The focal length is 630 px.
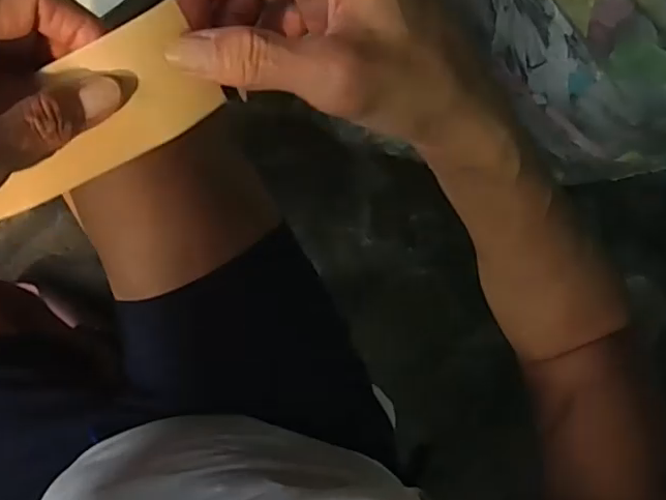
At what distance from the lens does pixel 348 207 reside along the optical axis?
3.791ft

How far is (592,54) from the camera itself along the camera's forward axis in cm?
71.7

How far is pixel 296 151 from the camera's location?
108.5 centimetres

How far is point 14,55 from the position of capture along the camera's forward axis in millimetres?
207

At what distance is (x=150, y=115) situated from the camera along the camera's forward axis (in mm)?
224

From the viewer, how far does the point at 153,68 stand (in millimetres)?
214

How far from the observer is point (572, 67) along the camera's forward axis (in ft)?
2.49

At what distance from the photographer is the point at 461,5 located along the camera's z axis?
32.07 inches

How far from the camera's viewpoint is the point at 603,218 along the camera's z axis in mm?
1312

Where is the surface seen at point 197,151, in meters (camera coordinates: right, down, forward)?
(-0.083, -0.061, 0.381)
